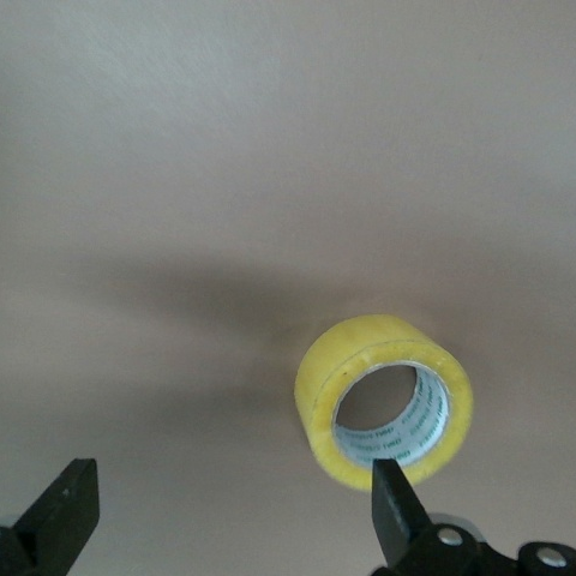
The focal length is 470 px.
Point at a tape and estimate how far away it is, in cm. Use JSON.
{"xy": [423, 438], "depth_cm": 32.7}
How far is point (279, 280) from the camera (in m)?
0.309
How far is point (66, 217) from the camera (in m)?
0.281
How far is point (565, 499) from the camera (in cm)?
39.5
